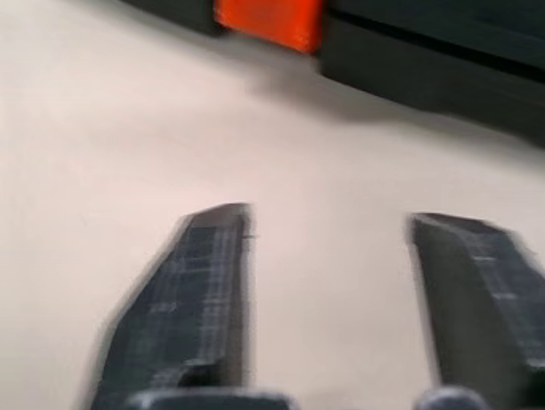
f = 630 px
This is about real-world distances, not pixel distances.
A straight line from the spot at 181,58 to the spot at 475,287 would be 15.4 centimetres long.
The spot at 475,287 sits 7.9 centimetres from the camera.
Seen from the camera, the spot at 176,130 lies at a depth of 19.0 centimetres.
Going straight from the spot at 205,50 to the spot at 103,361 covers 15.9 centimetres.
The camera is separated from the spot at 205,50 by 21.2 centimetres.
